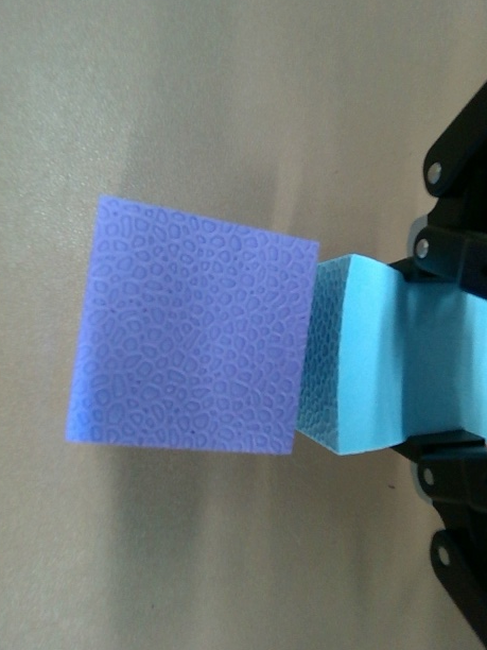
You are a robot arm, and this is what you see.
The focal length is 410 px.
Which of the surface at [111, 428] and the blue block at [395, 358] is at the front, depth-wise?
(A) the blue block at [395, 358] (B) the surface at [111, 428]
(B) the surface at [111, 428]

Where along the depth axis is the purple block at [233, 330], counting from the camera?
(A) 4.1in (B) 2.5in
(A) 4.1in

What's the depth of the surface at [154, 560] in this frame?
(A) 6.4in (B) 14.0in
(A) 6.4in

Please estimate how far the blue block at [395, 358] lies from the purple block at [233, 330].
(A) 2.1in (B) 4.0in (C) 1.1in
(A) 2.1in

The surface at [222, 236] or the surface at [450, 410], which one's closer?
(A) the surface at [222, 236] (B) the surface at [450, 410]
(A) the surface at [222, 236]

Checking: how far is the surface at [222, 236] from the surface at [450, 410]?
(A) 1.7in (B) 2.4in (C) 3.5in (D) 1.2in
(C) 3.5in

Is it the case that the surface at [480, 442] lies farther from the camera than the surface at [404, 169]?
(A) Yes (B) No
(B) No

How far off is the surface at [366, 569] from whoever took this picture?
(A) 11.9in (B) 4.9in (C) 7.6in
(C) 7.6in

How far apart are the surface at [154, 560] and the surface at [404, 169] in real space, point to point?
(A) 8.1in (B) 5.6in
(A) 8.1in

